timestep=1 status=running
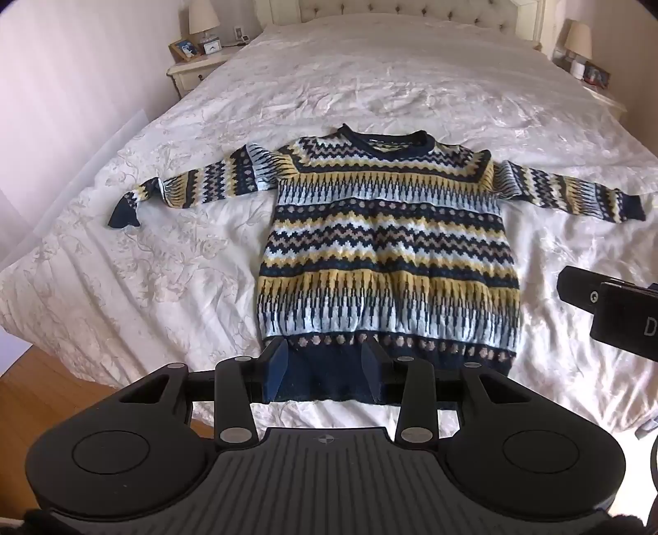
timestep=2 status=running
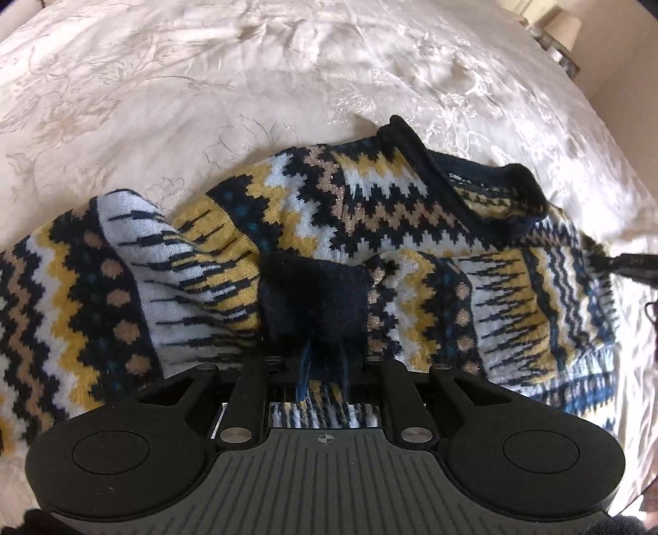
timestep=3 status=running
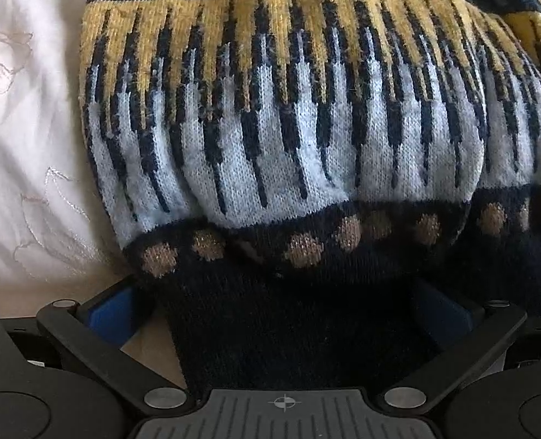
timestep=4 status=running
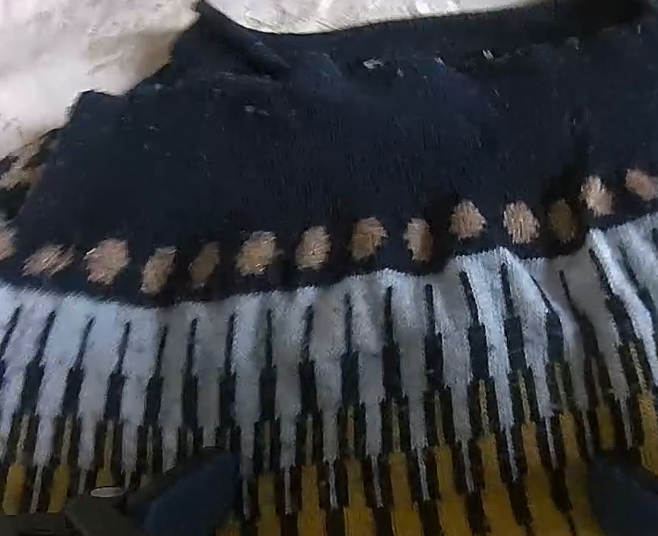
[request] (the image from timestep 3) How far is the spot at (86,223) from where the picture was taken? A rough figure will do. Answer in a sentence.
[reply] The z-distance from the camera to the spot at (86,223) is 11 cm.
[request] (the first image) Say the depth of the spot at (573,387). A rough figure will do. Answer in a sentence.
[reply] The spot at (573,387) appears at a camera distance of 30 cm.
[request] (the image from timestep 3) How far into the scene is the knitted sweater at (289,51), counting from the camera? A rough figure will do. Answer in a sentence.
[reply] The picture puts the knitted sweater at (289,51) at a depth of 11 cm.
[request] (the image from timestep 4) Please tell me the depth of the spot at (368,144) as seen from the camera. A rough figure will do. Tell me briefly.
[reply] The depth of the spot at (368,144) is 17 cm.
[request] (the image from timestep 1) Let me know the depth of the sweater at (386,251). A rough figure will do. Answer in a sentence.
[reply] In camera coordinates, the sweater at (386,251) has a depth of 42 cm.
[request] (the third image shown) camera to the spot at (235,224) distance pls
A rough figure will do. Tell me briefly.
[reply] The depth of the spot at (235,224) is 11 cm.
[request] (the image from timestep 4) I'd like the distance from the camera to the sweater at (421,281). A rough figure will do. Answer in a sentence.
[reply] The sweater at (421,281) lies at roughly 15 cm from the camera.
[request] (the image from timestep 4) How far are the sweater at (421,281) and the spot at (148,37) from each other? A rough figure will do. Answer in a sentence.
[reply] The straight-line distance between the sweater at (421,281) and the spot at (148,37) is 16 cm.
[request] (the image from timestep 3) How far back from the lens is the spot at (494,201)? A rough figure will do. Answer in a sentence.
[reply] In camera coordinates, the spot at (494,201) has a depth of 12 cm.
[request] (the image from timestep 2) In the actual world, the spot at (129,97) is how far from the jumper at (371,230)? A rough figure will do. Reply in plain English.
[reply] Straight-line distance, the spot at (129,97) to the jumper at (371,230): 21 cm.
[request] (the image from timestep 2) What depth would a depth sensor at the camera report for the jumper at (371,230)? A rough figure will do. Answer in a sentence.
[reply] The picture puts the jumper at (371,230) at a depth of 19 cm.
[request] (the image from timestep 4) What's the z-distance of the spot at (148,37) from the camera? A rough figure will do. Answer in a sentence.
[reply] From the lens, the spot at (148,37) is about 23 cm away.
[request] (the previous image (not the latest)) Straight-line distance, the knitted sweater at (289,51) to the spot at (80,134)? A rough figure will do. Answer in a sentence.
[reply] The direct distance between the knitted sweater at (289,51) and the spot at (80,134) works out to 7 cm.
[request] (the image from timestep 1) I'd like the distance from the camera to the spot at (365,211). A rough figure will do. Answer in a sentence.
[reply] The estimated depth of the spot at (365,211) from the camera is 47 cm.
